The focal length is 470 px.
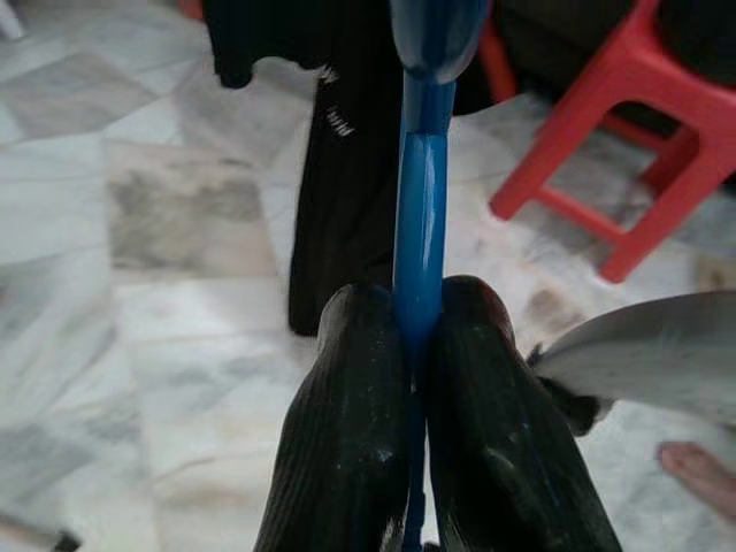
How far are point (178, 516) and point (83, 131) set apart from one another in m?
0.83

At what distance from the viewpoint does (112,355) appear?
0.83 m

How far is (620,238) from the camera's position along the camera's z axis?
0.94m

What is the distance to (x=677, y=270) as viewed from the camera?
1.07 m

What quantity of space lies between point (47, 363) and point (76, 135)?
0.51 meters

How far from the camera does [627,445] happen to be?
35.05 inches

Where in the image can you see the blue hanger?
(422,277)

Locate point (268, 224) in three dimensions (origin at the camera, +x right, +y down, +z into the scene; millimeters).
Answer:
(-221, -106, 977)

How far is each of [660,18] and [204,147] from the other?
0.91m

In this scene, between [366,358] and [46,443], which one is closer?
[366,358]

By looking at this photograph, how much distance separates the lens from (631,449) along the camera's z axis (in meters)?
0.89

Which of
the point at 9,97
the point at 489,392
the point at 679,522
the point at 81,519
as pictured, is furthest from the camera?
the point at 9,97

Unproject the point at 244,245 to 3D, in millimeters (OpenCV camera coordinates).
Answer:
(-264, -61, 949)

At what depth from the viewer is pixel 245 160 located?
1042 mm

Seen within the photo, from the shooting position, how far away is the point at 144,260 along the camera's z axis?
2.986 ft

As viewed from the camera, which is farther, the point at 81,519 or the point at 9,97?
the point at 9,97

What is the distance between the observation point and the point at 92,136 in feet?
3.35
